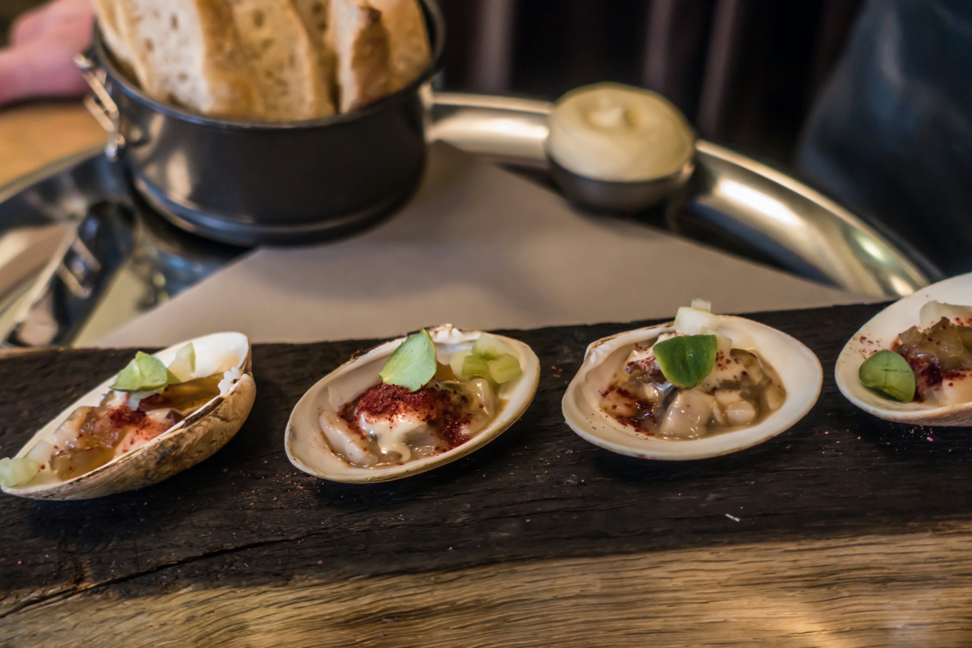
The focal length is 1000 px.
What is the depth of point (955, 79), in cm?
45.7
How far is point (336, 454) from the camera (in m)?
0.305
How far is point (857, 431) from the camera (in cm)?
31.2
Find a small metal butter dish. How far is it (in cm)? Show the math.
Pixel: (617, 189)
Endpoints: (557, 185), (683, 185)
Apparent size = 683 - 557 = 126 px
Actual size ≈ 5.3 cm
Distance from the camera = focal length · actual size / apparent size = 1000 · 5.3 / 126 = 42.1 cm
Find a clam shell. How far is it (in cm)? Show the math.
Pixel: (363, 377)
Endpoints: (284, 439), (539, 369)
Apparent size = √((539 - 284)² + (439 - 369)²) = 264 px
Actual size ≈ 8.2 cm
Distance from the camera = focal length · actual size / apparent size = 1000 · 8.2 / 264 = 31.1 cm
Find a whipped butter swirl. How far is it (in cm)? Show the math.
Pixel: (618, 133)
Endpoints: (550, 125), (694, 143)
Apparent size = √((694 - 550)² + (143 - 125)²) = 145 px
Actual size ≈ 5.9 cm
Distance from the camera = focal length · actual size / apparent size = 1000 · 5.9 / 145 = 40.7 cm
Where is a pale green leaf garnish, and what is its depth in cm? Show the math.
Pixel: (144, 375)
Endpoints: (115, 379), (171, 372)
Apparent size = √((171 - 115)² + (379 - 372)²) = 56 px
Actual size ≈ 1.7 cm
Distance from the camera = focal length · actual size / apparent size = 1000 · 1.7 / 56 = 30.4 cm
